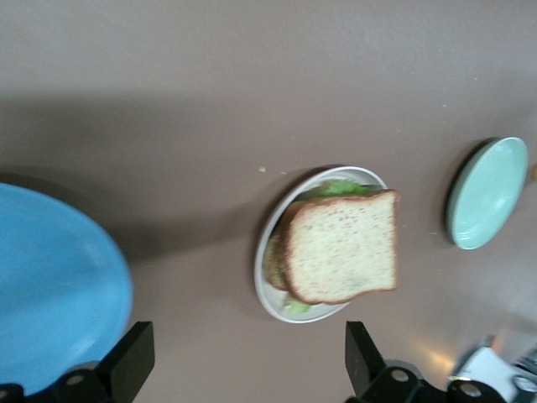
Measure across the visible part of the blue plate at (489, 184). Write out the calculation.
Physical span ≈ 19.8 cm
Edge pixels: (459, 245), (513, 136)
Apparent span = √((513 − 459)² + (245 − 136)²) = 122 px
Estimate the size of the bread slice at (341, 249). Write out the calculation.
Physical span ≈ 11.4 cm
Edge pixels: (338, 196), (344, 301)
Apparent span = √((344 − 338)² + (301 − 196)²) = 105 px
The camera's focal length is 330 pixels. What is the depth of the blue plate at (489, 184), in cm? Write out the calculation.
Depth = focal length × physical span ÷ apparent span = 330 × 19.8 ÷ 122 = 53.6 cm
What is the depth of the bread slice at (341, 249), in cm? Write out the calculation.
Depth = focal length × physical span ÷ apparent span = 330 × 11.4 ÷ 105 = 35.8 cm
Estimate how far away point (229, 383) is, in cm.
40.5
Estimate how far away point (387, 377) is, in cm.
10.4
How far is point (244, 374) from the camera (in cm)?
41.4
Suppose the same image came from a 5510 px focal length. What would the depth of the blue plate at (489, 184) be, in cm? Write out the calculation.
Depth = focal length × physical span ÷ apparent span = 5510 × 19.8 ÷ 122 = 894.2 cm
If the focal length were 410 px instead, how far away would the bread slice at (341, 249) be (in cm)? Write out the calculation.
Depth = focal length × physical span ÷ apparent span = 410 × 11.4 ÷ 105 = 44.5 cm
